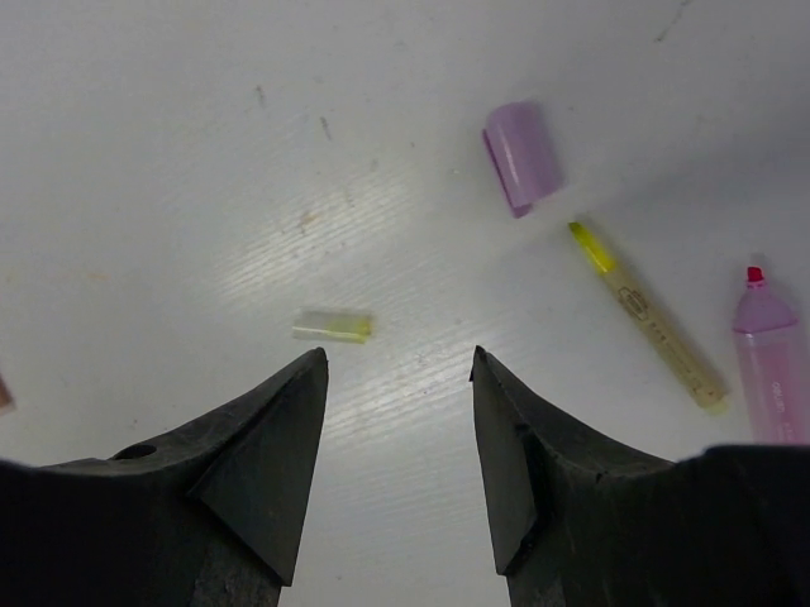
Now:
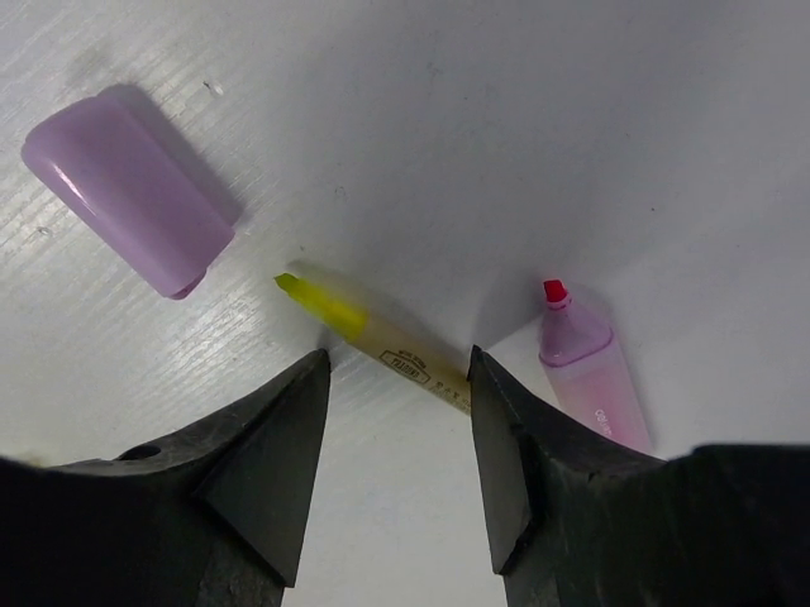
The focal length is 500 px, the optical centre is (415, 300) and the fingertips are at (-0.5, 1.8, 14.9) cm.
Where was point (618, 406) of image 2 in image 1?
[793, 383]
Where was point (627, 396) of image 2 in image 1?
[801, 379]
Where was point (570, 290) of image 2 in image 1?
[766, 277]
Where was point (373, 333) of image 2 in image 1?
[617, 274]
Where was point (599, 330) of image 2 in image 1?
[784, 312]
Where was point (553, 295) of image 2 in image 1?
[753, 277]
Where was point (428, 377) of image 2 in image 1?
[647, 316]
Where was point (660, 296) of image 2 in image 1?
out of view
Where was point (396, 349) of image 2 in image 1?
[632, 288]
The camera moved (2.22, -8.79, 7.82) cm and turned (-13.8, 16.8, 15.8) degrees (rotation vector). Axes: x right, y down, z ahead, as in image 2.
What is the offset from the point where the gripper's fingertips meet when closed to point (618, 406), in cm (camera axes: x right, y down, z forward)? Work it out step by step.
In image 1: (793, 383)
Lens distortion: small
Without the rotation = (793, 383) rotated by (13.8, -16.8, -15.8) degrees = (595, 186)
Disparity in y = 186 - 406 = -220 px
Pixels from centre = 186 - 300 = -114 px
Depth = (focal length * move down - pixels from centre * move ahead) / disparity = (500 * (-8.79) - (-114) * 7.82) / (-220) = (-4395 - (-891.48)) / (-220) = -3503.52 / (-220) = 15.9 cm
Right of the camera = (x - centre x) * depth / focal length = (618 - 415) * 15.9 / 500 = 6.5 cm
Down from the camera = (y - centre y) * depth / focal length = (406 - 300) * 15.9 / 500 = 3.4 cm
From the fingertips = (right, down, depth) - fingertips = (6.5, 3.4, 15.9) - (-0.5, 1.8, 14.9) = (7.0, 1.6, 1.0) cm
Between the fingers? no
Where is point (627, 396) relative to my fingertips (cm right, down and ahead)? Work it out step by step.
In image 1: (801, 379)
Lens distortion: small
Without the rotation = (801, 379) rotated by (13.8, -16.8, -15.8) degrees = (600, 181)
Disparity in y = 181 - 396 = -215 px
Pixels from centre = 181 - 300 = -119 px
Depth = (focal length * move down - pixels from centre * move ahead) / disparity = (500 * (-8.79) - (-119) * 7.82) / (-215) = (-4395 - (-930.58)) / (-215) = -3464.42 / (-215) = 16.1 cm
Right of the camera = (x - centre x) * depth / focal length = (627 - 415) * 16.1 / 500 = 6.8 cm
Down from the camera = (y - centre y) * depth / focal length = (396 - 300) * 16.1 / 500 = 3.1 cm
From the fingertips = (right, down, depth) - fingertips = (6.8, 3.1, 16.1) - (-0.5, 1.8, 14.9) = (7.3, 1.3, 1.2) cm
Between the fingers? no
